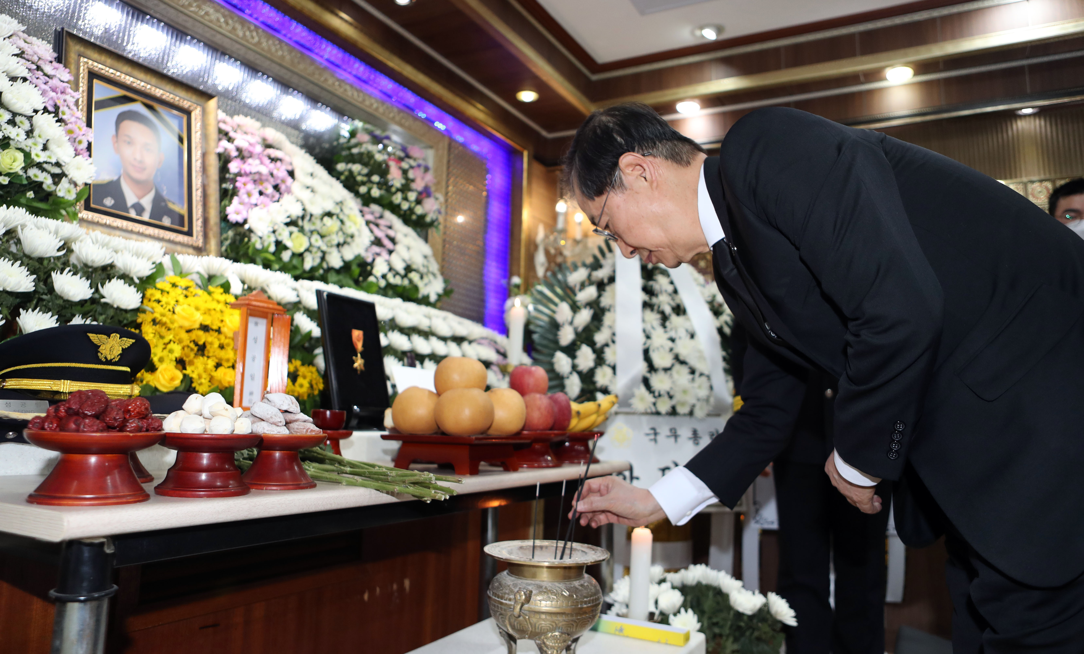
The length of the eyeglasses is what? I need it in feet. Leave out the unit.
0.6
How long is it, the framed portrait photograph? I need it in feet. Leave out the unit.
1.8
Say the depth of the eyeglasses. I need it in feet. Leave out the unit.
5.1
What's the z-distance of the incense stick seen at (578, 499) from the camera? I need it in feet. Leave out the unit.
5.1
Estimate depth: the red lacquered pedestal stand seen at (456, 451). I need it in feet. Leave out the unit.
5.5
